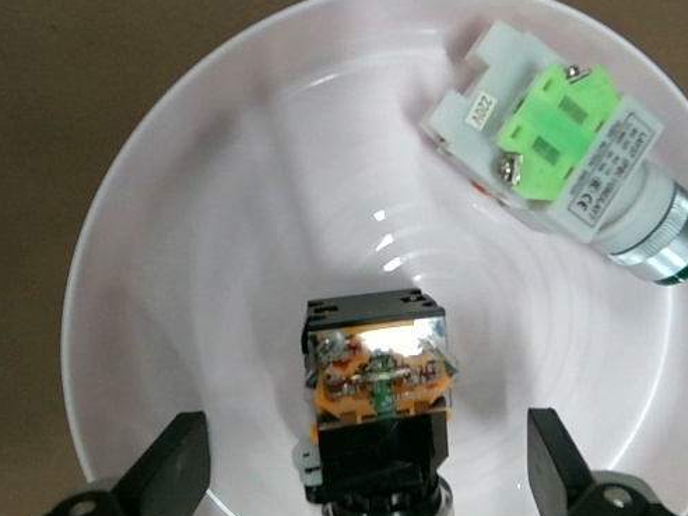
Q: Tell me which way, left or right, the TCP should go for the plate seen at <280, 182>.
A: Left.
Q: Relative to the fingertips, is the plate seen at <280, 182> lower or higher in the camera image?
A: Higher.
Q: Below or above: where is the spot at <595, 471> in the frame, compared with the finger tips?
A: Below.
